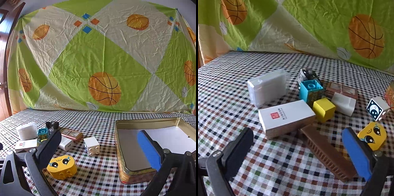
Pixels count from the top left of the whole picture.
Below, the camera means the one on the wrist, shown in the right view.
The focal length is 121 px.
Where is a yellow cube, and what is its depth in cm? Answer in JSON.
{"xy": [323, 109], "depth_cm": 18.5}
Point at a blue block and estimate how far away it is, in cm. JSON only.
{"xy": [311, 90], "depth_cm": 20.0}
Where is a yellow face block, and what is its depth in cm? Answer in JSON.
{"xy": [373, 135], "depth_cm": 14.1}
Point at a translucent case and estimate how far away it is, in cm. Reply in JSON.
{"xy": [267, 87], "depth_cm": 20.5}
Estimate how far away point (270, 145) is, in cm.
15.7
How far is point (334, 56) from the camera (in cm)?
44.2
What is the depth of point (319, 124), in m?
0.20
